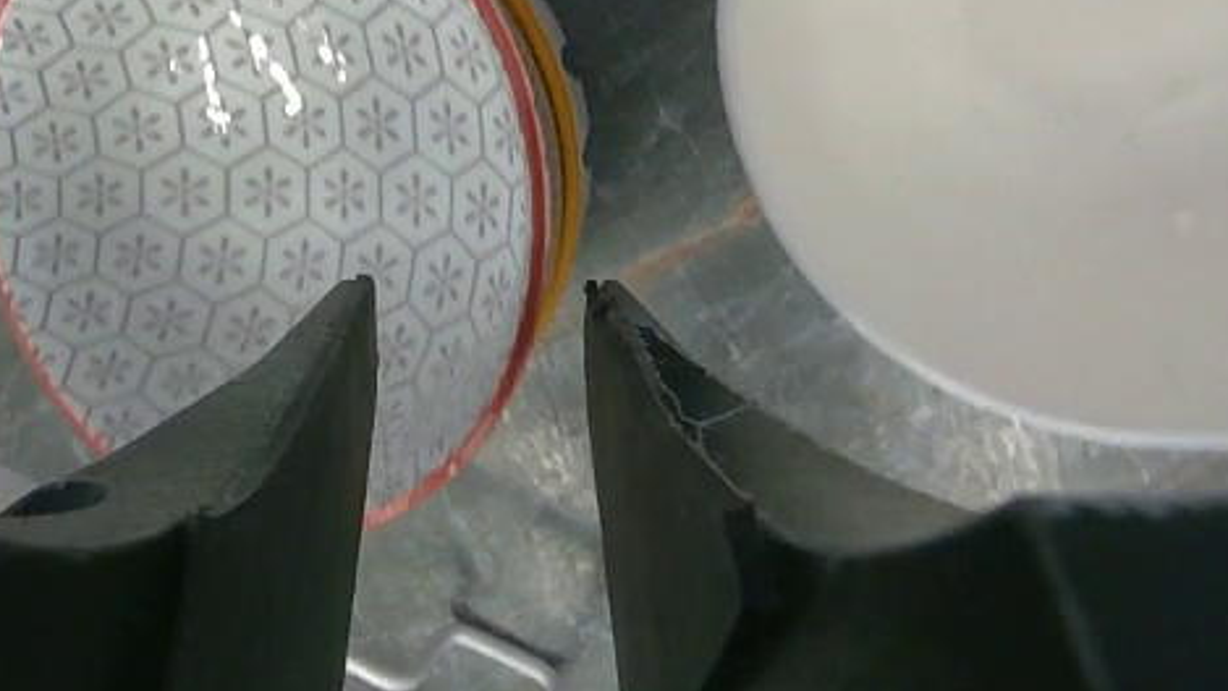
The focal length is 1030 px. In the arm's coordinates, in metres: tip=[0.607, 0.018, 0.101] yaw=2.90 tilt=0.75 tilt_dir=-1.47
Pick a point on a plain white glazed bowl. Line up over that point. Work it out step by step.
Plain white glazed bowl: at (1069, 14)
Where the gripper would land: (487, 307)
Error right in the picture ≈ 0.084 m
Error up in the picture ≈ 0.044 m
Picture right, in the arm's axes = (cos(yaw), sin(yaw)) = (cos(2.90), sin(2.90)) = (-0.971, 0.239)
Picture up, in the arm's axes = (-sin(yaw), cos(yaw)) = (-0.239, -0.971)
Move = error right × picture right + error up × picture up = 0.084 × (-0.971, 0.239) + 0.044 × (-0.239, -0.971) = (-0.092, -0.023) m
Target = tip + move = (0.607, 0.018) + (-0.092, -0.023) = (0.515, -0.005) m
Distance to move = √((-0.092)² + (-0.023)²) = 0.095 m
Lined up to begin with (within 0.02 m)? 0.095 ≥ 0.02, so no
